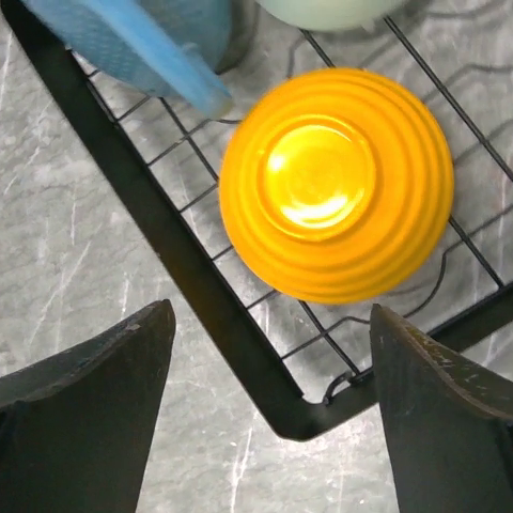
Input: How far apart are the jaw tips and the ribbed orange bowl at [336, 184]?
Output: 8 cm
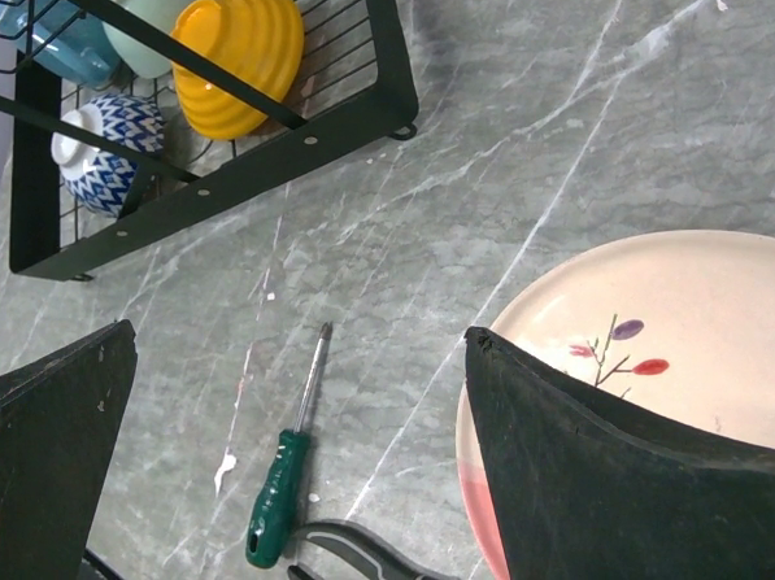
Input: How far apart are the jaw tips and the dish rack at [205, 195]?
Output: 28 cm
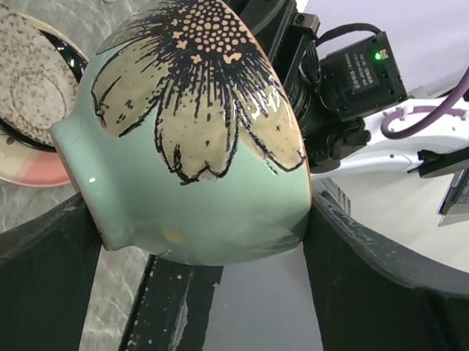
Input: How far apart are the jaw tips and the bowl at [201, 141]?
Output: 4 cm
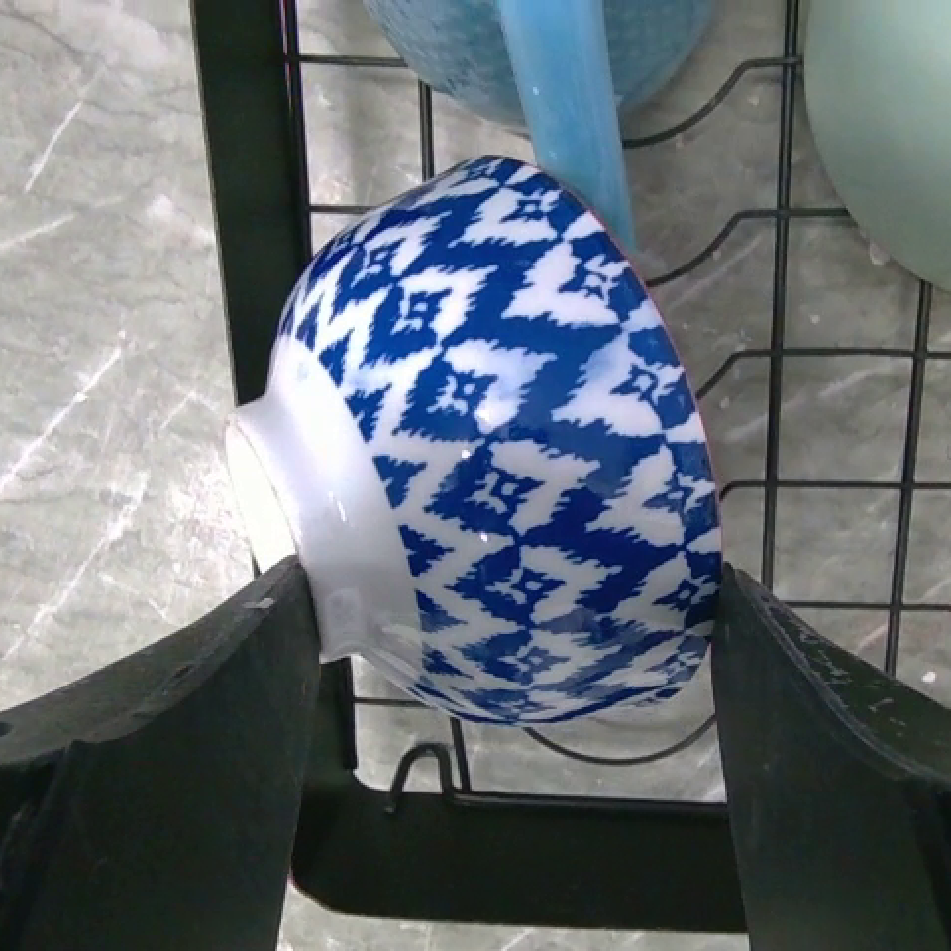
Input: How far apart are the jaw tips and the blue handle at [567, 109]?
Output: 8 cm
